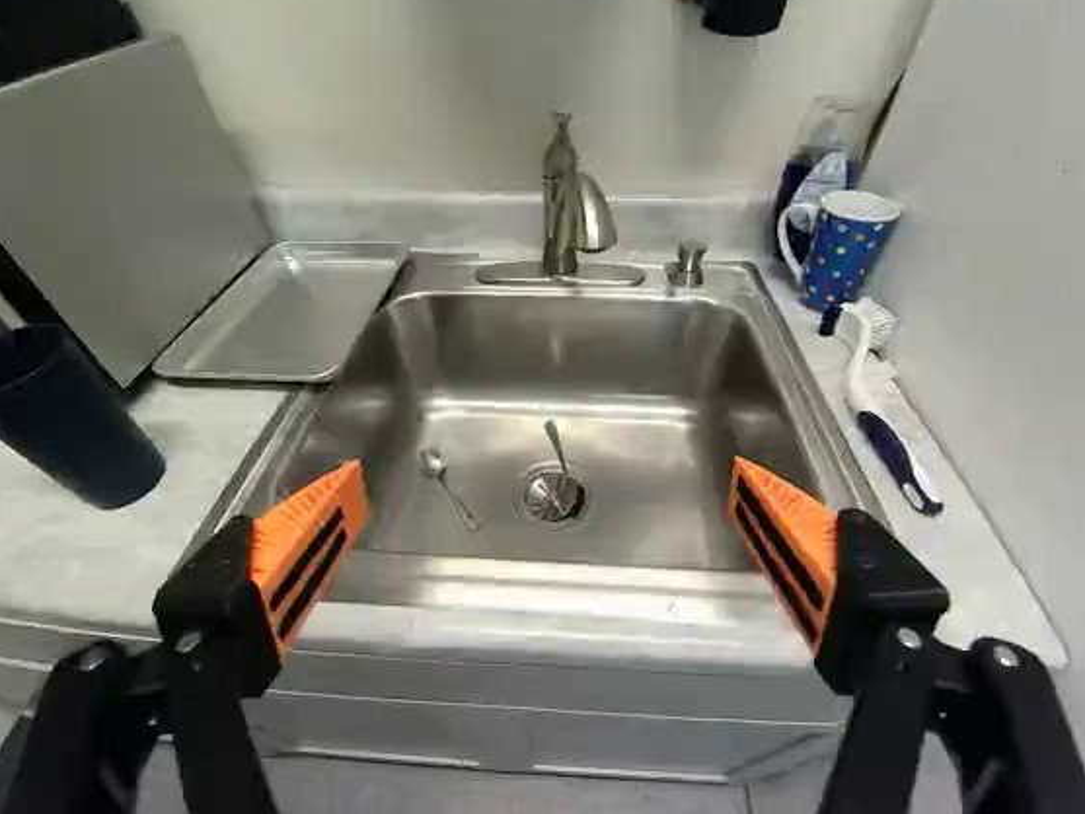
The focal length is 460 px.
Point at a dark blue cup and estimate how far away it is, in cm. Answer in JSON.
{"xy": [55, 417], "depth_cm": 36.1}
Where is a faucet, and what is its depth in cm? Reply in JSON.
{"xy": [577, 221], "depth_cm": 46.3}
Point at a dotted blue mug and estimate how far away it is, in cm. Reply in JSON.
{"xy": [852, 250], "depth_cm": 56.1}
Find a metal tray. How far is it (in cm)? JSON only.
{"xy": [295, 312], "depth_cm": 65.5}
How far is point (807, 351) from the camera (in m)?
0.578
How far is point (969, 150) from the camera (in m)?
0.448
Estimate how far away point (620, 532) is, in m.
0.639
